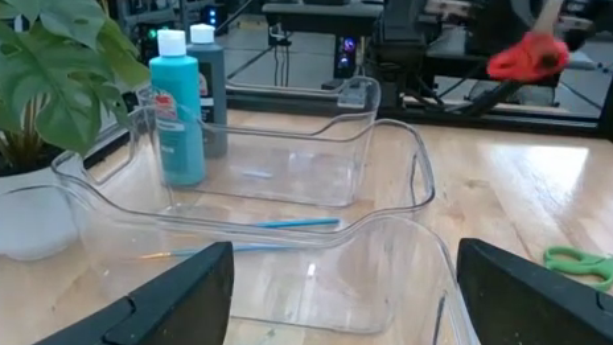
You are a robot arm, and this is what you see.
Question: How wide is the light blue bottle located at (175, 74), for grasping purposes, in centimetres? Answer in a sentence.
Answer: The width across the light blue bottle located at (175, 74) works out to 5 centimetres.

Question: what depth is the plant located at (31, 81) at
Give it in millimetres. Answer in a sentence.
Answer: Seen from the camera, the plant located at (31, 81) lies at a depth of 260 millimetres.

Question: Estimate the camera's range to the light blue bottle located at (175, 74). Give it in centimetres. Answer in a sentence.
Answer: From the viewpoint of this photo, the light blue bottle located at (175, 74) is 43 centimetres away.

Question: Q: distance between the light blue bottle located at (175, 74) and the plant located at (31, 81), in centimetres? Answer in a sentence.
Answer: As the crow flies, the light blue bottle located at (175, 74) to the plant located at (31, 81) is 18 centimetres.

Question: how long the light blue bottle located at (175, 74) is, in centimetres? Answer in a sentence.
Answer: End to end, the light blue bottle located at (175, 74) spans about 17 centimetres.

